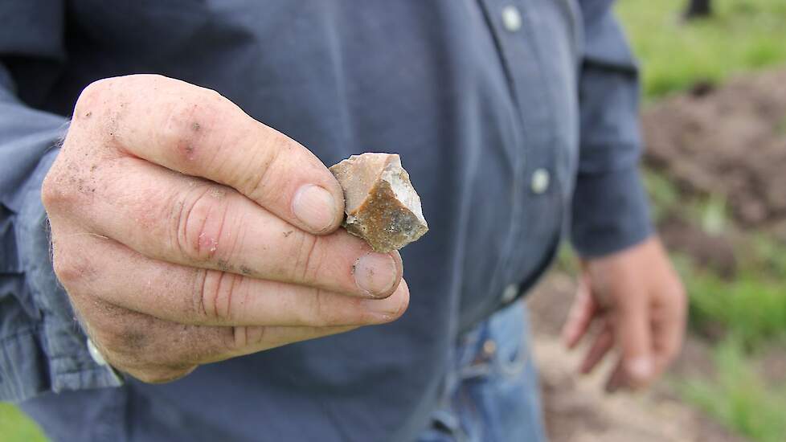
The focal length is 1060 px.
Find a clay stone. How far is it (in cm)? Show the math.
Pixel: (380, 201)
Opposite edges: (353, 155), (405, 244)
Span in pixels = sqrt((405 - 353)^2 + (244 - 155)^2) = 103 px
True span: about 2.8 cm
Distance = focal length * true span / span in pixels = 1060 * 2.8 / 103 = 28.8 cm
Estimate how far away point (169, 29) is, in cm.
33.7
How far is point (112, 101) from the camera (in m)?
0.260
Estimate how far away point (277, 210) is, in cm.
26.3
